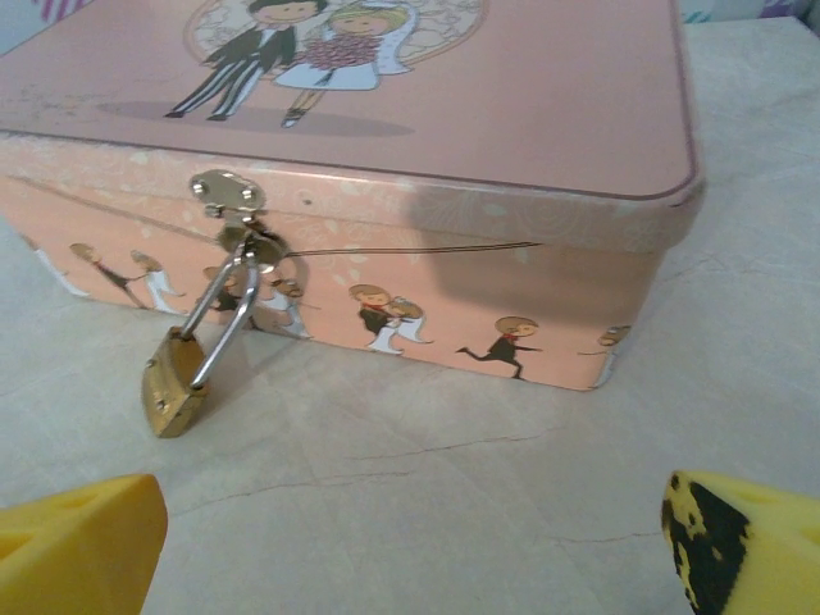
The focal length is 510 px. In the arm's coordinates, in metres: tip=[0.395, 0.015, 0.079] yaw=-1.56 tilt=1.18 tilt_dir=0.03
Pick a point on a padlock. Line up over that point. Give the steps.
Padlock: pixel (174, 390)
Where the gripper would land: (423, 586)
Error right in the image ≈ -0.078 m
Error up in the image ≈ 0.054 m
Image right, in the arm's axes = (cos(yaw), sin(yaw)) = (cos(-1.56), sin(-1.56)) = (0.011, -1.000)
Image up, in the arm's axes = (-sin(yaw), cos(yaw)) = (1.000, 0.011)
Move = error right · image right + error up · image up = -0.078 · (0.011, -1.000) + 0.054 · (1.000, 0.011) = (0.053, 0.079) m
New position = tip + move = (0.395, 0.015) + (0.053, 0.079) = (0.448, 0.094) m
Distance to move = √(0.053² + 0.079²) = 0.095 m
Lined up to begin with (within 0.02 m)? 0.095 ≥ 0.02, so no
